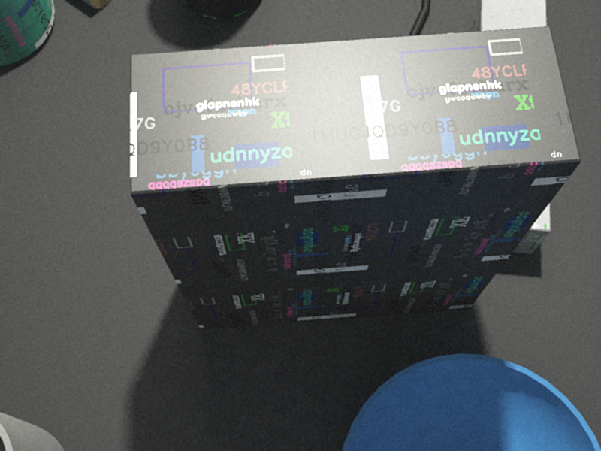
[request] Is it the spot at (67, 352) or the box at (346, 170) that's farther from the camera?
1: the box at (346, 170) 2: the spot at (67, 352)
[reply] 2
[request] Is it the spot at (149, 441) or the spot at (514, 195) that's farther from the camera?
1: the spot at (149, 441) 2: the spot at (514, 195)
[reply] 1
[request] Based on this photo, what's the distance between the spot at (421, 440) and the box at (346, 170)?
1: 9 centimetres 2: 23 centimetres 3: 14 centimetres
[reply] 2
[request] What distance is the spot at (536, 7) from the camera at?
1: 52 centimetres 2: 26 centimetres
[reply] 1
[request] How far away from the viewer does the spot at (46, 237) sit?
1: 109 centimetres 2: 51 centimetres
[reply] 2
[request] Length of the straight line joining the spot at (149, 441) and the spot at (514, 195)?
1: 12 centimetres 2: 27 centimetres
[reply] 2
[request] Estimate the distance from the camera to the spot at (64, 207).
1: 52 centimetres 2: 15 centimetres 3: 28 centimetres
[reply] 1
